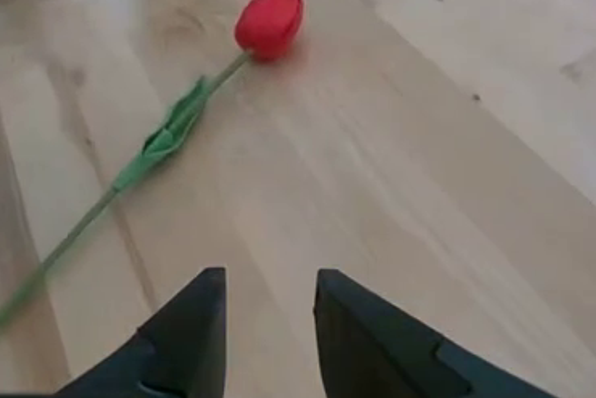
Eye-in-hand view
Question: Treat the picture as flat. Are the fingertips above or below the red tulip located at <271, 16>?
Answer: Below

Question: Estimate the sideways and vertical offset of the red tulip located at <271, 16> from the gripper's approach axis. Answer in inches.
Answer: 0.6 inches to the right / 1.9 inches up

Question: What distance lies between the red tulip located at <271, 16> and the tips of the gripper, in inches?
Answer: Roughly 8.6 inches

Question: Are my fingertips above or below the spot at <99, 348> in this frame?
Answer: Above

